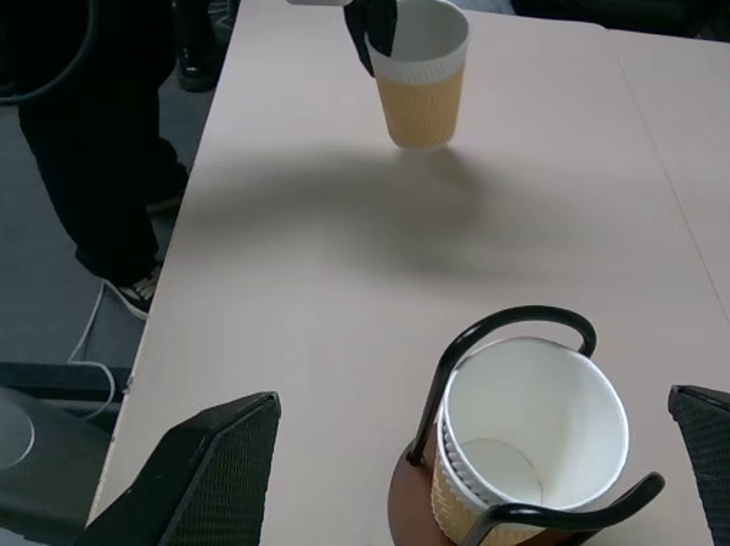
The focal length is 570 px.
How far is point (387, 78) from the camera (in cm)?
39.5
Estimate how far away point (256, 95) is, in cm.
48.7
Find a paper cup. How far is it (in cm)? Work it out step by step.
Location: (419, 80)
Endpoints: (373, 66), (462, 79)
Size in pixels = √((462 − 373)² + (79 − 66)²) = 90 px
Actual size ≈ 6.4 cm
Distance from the camera = focal length × actual size ÷ size in pixels = 570 × 6.4 ÷ 90 = 40.5 cm
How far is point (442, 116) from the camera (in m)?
0.43
